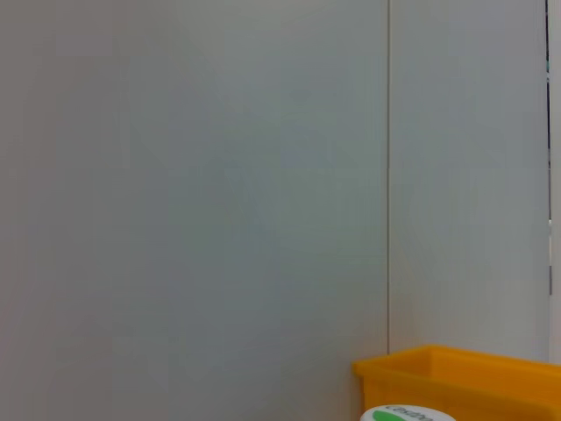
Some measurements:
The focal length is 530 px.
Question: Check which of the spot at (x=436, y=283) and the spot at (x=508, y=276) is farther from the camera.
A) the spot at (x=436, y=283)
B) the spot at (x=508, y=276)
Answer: B) the spot at (x=508, y=276)

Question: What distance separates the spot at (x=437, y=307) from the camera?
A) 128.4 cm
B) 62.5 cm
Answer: B) 62.5 cm

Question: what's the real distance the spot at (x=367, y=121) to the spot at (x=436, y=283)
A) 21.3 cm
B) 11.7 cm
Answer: A) 21.3 cm

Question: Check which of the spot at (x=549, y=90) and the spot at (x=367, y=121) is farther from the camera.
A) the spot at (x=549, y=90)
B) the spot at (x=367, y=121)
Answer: A) the spot at (x=549, y=90)

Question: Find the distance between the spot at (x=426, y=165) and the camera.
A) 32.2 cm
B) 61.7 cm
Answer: B) 61.7 cm

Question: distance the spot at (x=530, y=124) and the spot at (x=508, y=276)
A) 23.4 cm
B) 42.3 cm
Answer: A) 23.4 cm

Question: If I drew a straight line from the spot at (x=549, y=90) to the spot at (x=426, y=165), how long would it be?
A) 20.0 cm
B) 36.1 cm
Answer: B) 36.1 cm

